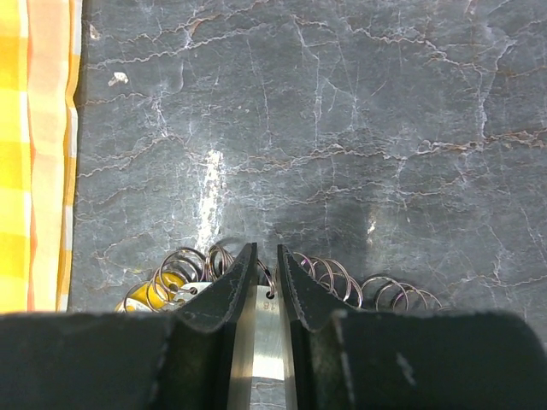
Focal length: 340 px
the spot at pixel x=204, y=112 depth estimate = 161 mm.
the spot at pixel x=69, y=75 distance to camera = 167 mm.
est. distance the spot at pixel x=204, y=112 to the spot at pixel x=24, y=325 = 140 mm.
farthest of the spot at pixel x=202, y=278 and the spot at pixel x=24, y=325 = The spot at pixel x=202, y=278.
camera-to-spot at pixel x=44, y=352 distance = 32 mm.
the spot at pixel x=65, y=176 depth (from camera) = 177 mm.
